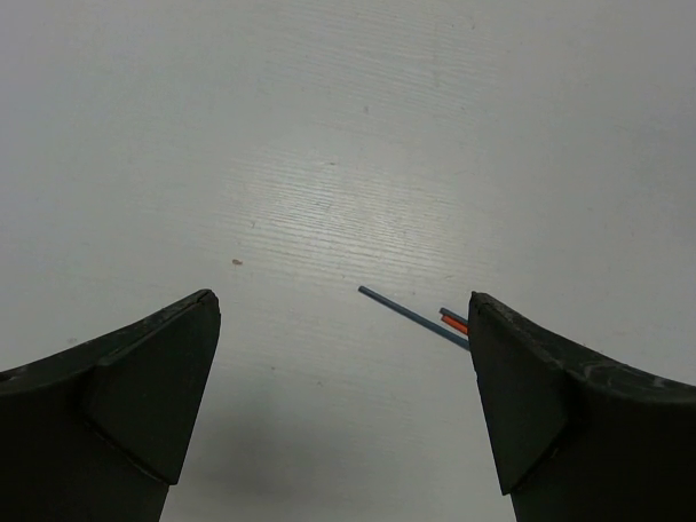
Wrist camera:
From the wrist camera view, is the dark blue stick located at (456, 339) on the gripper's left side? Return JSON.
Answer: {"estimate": false}
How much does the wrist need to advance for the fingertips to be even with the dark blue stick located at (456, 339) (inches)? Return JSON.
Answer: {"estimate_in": 3.1}
